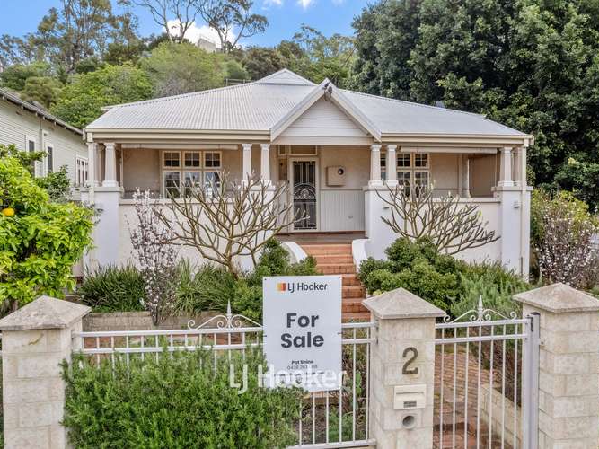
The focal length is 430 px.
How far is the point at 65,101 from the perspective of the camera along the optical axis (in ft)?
89.9

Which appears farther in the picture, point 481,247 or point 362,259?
point 481,247

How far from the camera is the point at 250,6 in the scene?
48580mm

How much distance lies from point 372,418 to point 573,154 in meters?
16.9

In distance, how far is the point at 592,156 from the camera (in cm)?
1689

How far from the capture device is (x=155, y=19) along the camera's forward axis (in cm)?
4462

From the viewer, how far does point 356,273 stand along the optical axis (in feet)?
31.6

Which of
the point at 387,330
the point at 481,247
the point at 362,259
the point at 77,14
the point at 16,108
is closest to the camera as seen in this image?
the point at 387,330

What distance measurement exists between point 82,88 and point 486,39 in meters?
25.0

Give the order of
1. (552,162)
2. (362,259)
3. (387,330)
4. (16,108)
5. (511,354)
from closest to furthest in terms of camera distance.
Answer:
1. (387,330)
2. (511,354)
3. (362,259)
4. (16,108)
5. (552,162)

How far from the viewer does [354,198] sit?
43.6 feet

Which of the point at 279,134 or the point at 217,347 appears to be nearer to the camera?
the point at 217,347

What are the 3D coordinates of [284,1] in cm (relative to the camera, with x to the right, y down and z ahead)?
(-178, -2575, 4985)

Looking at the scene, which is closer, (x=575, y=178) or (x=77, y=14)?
(x=575, y=178)

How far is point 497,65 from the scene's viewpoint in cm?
1824

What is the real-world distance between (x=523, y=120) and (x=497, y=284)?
11059 mm

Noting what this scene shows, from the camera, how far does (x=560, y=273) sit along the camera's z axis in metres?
10.3

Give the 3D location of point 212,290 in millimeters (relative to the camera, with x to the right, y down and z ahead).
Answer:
(-1613, 1220, 7946)

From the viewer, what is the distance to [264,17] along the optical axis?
49.6 metres

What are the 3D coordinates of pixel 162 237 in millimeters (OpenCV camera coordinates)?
(-2595, 246, 8086)

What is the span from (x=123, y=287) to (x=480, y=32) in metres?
17.5

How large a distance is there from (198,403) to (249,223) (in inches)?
234

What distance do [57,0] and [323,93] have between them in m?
48.2
